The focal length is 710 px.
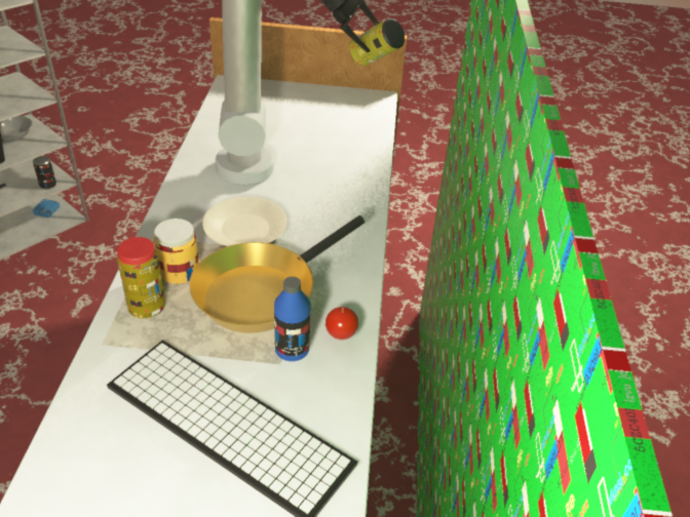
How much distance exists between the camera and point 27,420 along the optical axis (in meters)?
2.264

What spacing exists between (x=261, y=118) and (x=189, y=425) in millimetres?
766

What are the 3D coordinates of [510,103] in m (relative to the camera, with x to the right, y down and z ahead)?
(0.274, -0.257, 1.161)

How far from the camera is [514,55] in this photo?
1.165 m

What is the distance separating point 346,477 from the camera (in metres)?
1.112

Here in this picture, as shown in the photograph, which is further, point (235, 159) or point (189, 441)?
point (235, 159)

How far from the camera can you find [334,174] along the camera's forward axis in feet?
5.778

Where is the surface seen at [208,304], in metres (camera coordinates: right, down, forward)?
(-0.266, 0.089, 1.393)

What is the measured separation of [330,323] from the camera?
4.307 feet

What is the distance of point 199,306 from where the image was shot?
4.378 ft

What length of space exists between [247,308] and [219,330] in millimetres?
76

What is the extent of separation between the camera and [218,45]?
2.070m

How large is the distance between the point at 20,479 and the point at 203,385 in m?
0.309

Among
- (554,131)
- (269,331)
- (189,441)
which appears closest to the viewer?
(554,131)

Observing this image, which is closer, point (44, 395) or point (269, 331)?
point (269, 331)

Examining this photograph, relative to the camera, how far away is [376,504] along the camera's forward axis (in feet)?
6.869

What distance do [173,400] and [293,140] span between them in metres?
0.887

